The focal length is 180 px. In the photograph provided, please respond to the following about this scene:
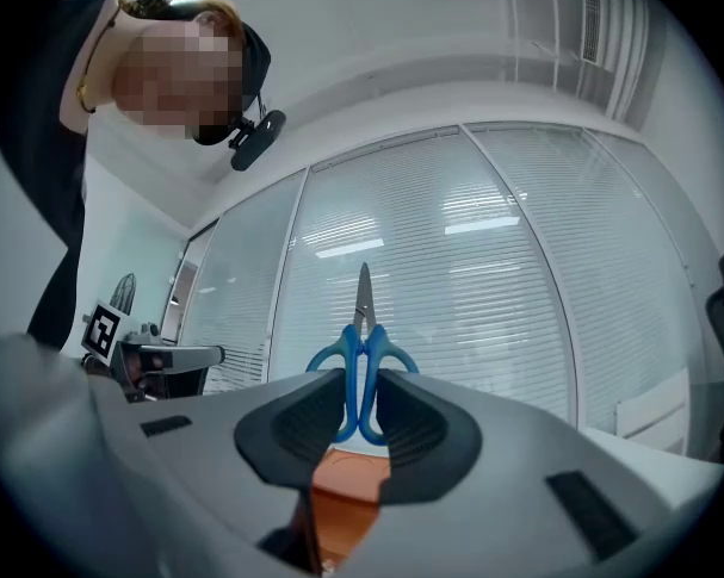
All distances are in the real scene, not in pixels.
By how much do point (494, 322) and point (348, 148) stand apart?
133.2cm

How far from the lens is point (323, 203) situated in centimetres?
95.5

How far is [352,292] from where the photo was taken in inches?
27.23

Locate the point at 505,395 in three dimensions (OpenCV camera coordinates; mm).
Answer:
(412, 306, 396)

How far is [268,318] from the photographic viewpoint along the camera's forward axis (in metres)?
0.77

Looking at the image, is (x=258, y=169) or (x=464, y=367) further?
(x=258, y=169)

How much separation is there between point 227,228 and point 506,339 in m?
1.97

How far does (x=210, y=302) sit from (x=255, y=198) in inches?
36.29

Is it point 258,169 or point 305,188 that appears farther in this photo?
point 258,169

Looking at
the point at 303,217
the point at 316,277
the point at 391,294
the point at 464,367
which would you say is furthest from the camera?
the point at 303,217

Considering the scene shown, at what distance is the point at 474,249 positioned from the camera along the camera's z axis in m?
0.58

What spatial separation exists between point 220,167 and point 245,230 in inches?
79.77

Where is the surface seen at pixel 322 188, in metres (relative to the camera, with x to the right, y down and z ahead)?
(-0.243, -0.623, 1.018)

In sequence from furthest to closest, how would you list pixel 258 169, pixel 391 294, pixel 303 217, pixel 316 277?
1. pixel 258 169
2. pixel 303 217
3. pixel 316 277
4. pixel 391 294

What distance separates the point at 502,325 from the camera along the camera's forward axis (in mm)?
466

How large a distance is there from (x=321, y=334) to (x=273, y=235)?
703mm

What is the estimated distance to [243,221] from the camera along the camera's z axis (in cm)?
123.5

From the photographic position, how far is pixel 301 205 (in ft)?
3.34

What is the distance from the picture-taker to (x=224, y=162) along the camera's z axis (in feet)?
6.25

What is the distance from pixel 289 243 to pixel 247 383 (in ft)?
2.42

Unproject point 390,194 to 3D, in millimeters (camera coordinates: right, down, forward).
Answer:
(139, -455, 805)

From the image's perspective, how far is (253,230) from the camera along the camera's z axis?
3.666 ft

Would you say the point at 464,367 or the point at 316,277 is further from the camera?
the point at 316,277
